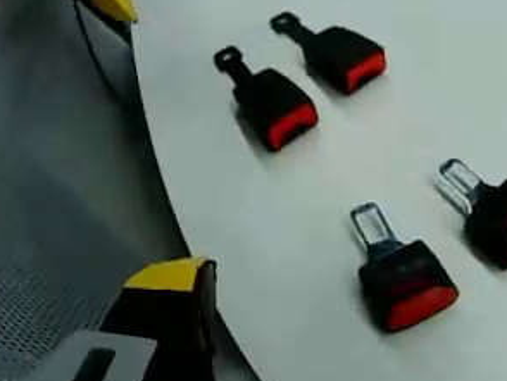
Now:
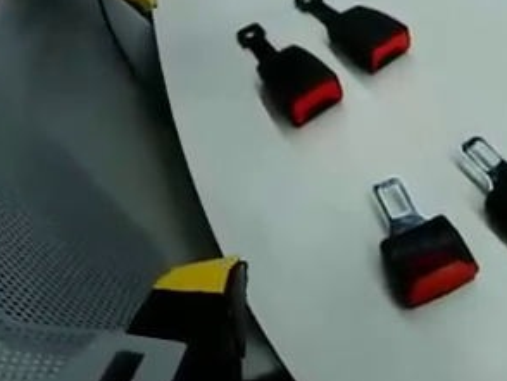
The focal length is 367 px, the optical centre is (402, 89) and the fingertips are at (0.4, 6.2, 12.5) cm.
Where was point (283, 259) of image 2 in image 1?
[262, 284]
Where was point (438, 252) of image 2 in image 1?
[417, 277]
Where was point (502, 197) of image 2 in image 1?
[482, 219]
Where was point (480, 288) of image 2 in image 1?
[461, 312]
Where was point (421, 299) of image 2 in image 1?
[401, 324]
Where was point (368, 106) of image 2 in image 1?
[344, 129]
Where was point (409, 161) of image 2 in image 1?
[386, 185]
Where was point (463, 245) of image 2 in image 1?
[441, 270]
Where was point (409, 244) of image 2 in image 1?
[387, 270]
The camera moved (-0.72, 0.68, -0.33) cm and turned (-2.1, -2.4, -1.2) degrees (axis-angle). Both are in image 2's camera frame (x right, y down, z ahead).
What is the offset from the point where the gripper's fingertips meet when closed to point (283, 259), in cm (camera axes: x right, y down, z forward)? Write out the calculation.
Same point in image 1: (262, 284)
Lens distortion: too large to triangulate
Depth ≈ 21.9 cm
Right of the camera ≈ -8.0 cm
Down from the camera ≈ 11.5 cm
From the fingertips = (right, down, depth) - fingertips = (-8.0, 11.5, 21.9) - (0.4, 6.2, 12.5) = (-8.4, 5.3, 9.4) cm
Between the fingers? no
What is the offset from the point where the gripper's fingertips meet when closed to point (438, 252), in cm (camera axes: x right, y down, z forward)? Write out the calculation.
Same point in image 1: (417, 277)
Lens distortion: too large to triangulate
Depth ≈ 20.0 cm
Right of the camera ≈ 2.1 cm
Down from the camera ≈ 9.6 cm
From the fingertips = (right, down, depth) - fingertips = (2.1, 9.6, 20.0) - (0.4, 6.2, 12.5) = (1.7, 3.4, 7.5) cm
Between the fingers? no
